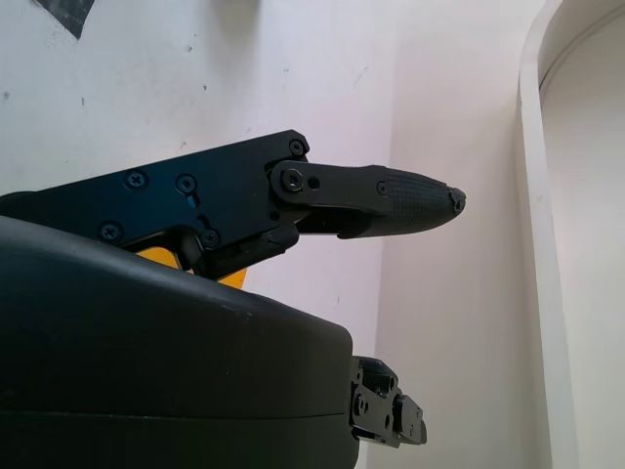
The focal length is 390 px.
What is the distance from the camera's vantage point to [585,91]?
66.6 cm

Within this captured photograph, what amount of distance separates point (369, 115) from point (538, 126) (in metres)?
0.264

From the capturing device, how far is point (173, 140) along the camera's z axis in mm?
216

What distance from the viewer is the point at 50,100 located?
15.7 centimetres

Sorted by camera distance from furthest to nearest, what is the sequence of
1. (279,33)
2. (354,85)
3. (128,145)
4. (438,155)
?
(438,155)
(354,85)
(279,33)
(128,145)

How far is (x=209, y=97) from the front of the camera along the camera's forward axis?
0.244 metres

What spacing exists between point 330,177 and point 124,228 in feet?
0.162

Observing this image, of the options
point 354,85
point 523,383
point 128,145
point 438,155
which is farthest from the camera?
point 438,155

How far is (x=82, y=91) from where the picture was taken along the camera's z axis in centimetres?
16.9

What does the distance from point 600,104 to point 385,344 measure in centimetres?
56.2

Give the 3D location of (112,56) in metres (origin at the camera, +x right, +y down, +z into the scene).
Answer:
(-0.100, -0.086, 0.183)

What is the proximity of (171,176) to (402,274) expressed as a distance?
2.249 ft

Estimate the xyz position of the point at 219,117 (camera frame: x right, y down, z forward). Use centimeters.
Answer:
(-6.7, -7.8, 25.2)

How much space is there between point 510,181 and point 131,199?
74.3cm

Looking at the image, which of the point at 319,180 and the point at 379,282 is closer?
the point at 319,180

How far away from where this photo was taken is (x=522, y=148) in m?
0.598

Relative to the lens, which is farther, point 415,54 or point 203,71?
point 415,54

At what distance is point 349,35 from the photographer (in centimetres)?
48.3

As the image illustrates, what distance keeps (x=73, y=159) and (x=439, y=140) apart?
714mm

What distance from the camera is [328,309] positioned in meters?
0.407

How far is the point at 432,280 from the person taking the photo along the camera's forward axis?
71.2 centimetres

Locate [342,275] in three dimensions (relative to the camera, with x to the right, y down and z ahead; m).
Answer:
(0.025, 0.045, 0.445)
